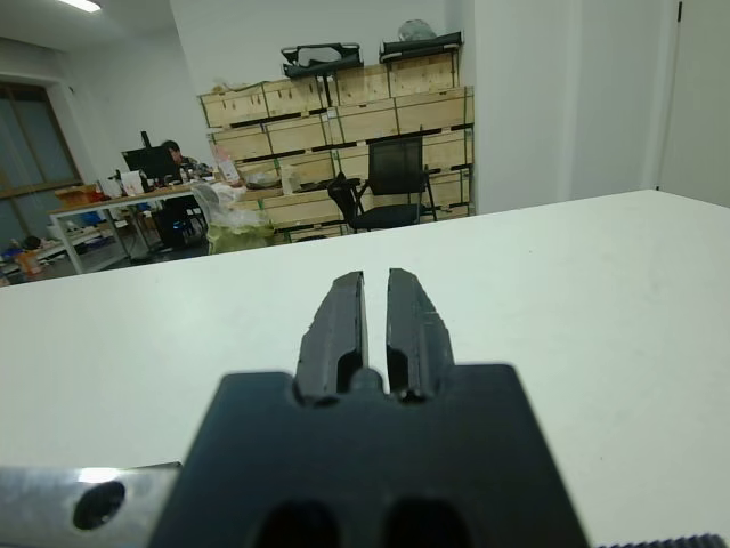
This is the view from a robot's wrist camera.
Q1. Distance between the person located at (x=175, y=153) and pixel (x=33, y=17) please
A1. 1.89 metres

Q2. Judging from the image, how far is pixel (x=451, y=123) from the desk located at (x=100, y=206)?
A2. 3.28 metres

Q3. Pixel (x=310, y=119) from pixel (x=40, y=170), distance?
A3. 3.77 metres

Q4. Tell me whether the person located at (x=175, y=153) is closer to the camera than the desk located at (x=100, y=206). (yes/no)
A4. no

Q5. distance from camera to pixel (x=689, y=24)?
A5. 2.02 metres

